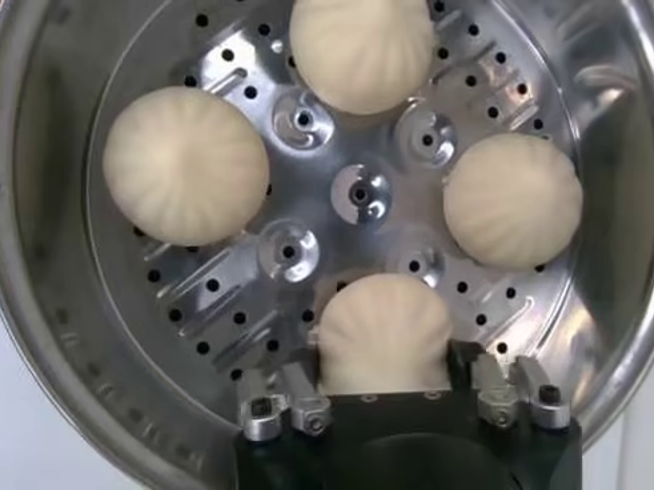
How far away from the viewer does pixel <338, 249> sit? Give it in cm. Just the number.
24.4
Give the depth of pixel <304, 25> relative to the camera. Give it in cm. Just the number.
20.0
Distance of pixel <482, 264> from the lens? Give it in cm. Just the number.
23.9
In this photo, does pixel <504, 421> lie less than 30 cm from the point the shot was taken from?
Yes
Camera distance of pixel <161, 231>? Give it in cm. Just the number.
21.2
Distance, pixel <482, 264> to pixel <304, 25>? Give it in cm. Just the number.
15.1
is pixel <161, 41> nearer to camera compared to pixel <12, 40>
No
